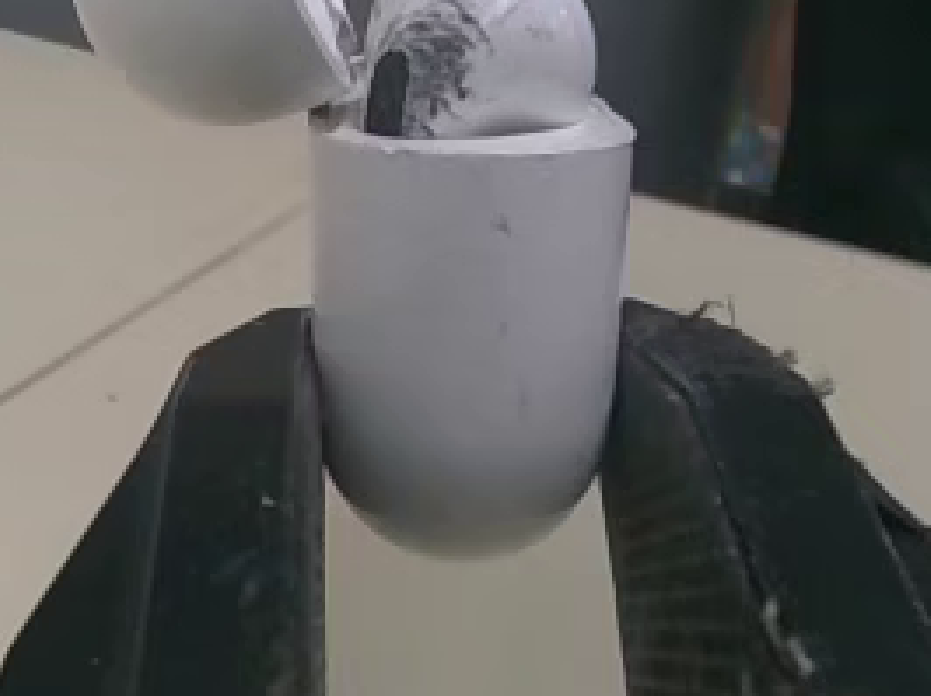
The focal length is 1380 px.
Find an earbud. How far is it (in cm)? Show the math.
Location: (477, 29)
Edge pixels: (369, 33), (593, 33)
Apparent span = 593 - 369 = 224 px
Physical span ≈ 1.4 cm
Depth = focal length × physical span / apparent span = 1380 × 1.4 / 224 = 8.6 cm
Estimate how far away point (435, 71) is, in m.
0.083
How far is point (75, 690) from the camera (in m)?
0.063
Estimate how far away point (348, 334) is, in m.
0.086
